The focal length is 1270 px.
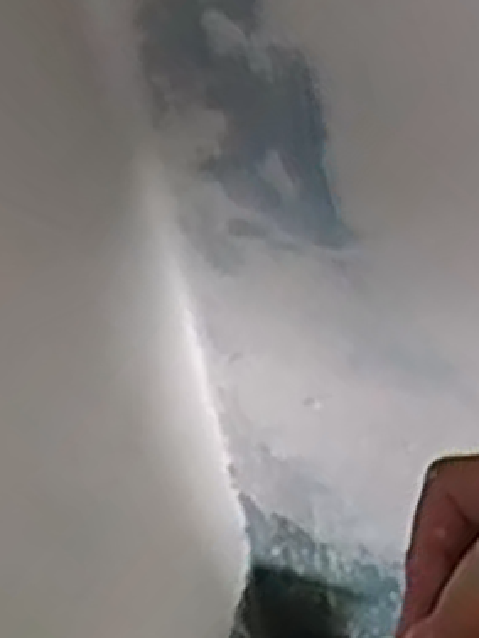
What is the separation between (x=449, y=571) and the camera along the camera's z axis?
0.368m

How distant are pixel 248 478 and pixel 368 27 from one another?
0.522m

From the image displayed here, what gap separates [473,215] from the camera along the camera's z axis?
2.006 ft

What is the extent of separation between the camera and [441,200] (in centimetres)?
61.3

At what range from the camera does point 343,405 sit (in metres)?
0.830

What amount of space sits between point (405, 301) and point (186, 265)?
0.510ft

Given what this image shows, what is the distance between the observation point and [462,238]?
624 millimetres

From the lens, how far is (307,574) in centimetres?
112.5

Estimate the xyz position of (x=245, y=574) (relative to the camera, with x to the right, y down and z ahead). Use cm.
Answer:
(0.5, 22.7, 112.1)

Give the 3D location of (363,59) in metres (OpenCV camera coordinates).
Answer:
(0.055, -0.115, 0.565)

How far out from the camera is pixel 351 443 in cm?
86.5

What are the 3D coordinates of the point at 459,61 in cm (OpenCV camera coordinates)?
(9.4, -11.0, 54.1)

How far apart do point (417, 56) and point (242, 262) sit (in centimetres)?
22.5

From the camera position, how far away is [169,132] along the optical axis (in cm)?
67.6

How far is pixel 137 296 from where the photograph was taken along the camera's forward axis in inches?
33.20

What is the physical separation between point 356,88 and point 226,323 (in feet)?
0.875
